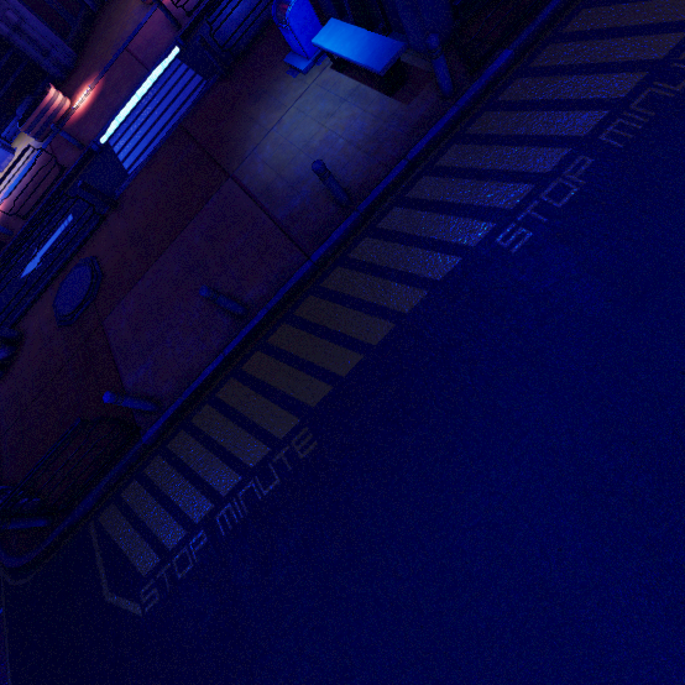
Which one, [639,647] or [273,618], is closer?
[639,647]

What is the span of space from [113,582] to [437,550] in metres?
6.30

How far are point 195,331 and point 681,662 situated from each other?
847 centimetres

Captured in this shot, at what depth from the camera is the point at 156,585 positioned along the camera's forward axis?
22.9 feet

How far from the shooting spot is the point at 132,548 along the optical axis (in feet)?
24.7

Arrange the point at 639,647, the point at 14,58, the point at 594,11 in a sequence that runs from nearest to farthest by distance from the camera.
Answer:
the point at 639,647, the point at 594,11, the point at 14,58

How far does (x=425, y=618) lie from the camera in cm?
487

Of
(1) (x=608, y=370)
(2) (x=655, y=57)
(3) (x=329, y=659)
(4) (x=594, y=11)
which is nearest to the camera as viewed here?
(1) (x=608, y=370)

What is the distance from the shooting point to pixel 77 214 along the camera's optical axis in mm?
13531

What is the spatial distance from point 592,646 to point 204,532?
5694mm

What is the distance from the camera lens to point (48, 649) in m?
7.72

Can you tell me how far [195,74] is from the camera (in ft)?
41.6

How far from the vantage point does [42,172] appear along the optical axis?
15913 millimetres

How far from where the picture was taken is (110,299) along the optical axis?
10.4 meters

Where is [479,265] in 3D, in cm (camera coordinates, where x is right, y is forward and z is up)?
(209, 601, 118)

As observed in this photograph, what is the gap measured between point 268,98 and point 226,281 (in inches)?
199

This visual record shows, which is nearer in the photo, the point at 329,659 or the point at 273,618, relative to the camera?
the point at 329,659

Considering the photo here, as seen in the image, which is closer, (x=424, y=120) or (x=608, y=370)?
(x=608, y=370)

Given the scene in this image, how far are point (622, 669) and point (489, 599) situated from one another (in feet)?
4.29

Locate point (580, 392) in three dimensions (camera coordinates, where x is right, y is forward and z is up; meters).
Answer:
(2.94, 4.85, -0.62)

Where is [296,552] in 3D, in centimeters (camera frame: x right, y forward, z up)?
(-69, 595, -314)

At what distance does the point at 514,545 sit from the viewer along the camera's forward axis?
468 cm

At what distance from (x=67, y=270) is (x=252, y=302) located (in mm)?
7988
